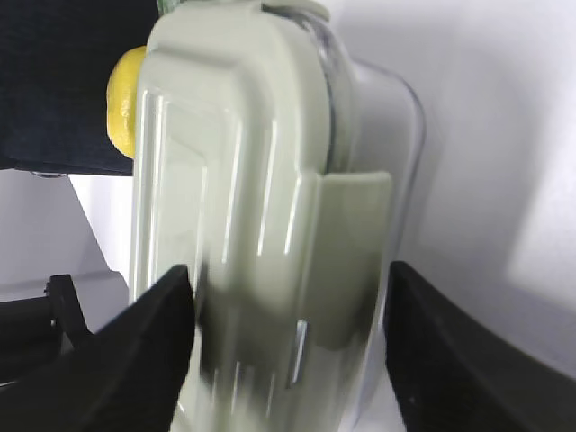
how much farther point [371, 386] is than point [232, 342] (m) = 0.049
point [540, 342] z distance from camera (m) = 0.104
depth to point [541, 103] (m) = 0.100
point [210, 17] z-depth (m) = 0.112
